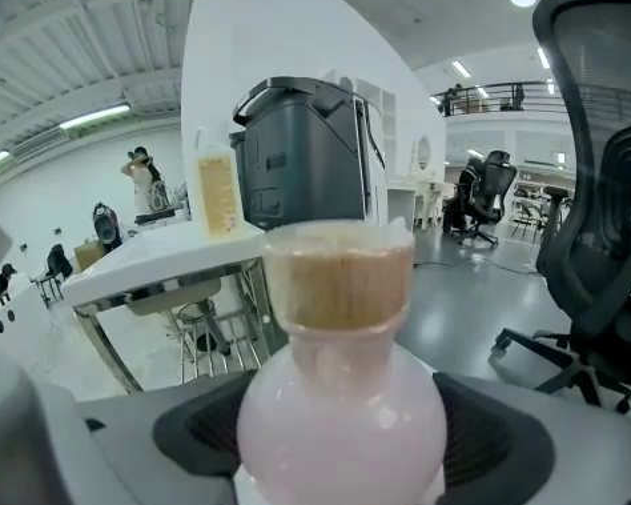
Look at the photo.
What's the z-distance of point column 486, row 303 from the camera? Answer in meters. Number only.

0.92

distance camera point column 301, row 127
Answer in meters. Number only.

0.70

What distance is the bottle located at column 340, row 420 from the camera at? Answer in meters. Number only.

0.05

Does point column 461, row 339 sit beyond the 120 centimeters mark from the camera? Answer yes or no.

no

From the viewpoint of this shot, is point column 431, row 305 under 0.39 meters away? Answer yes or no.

no

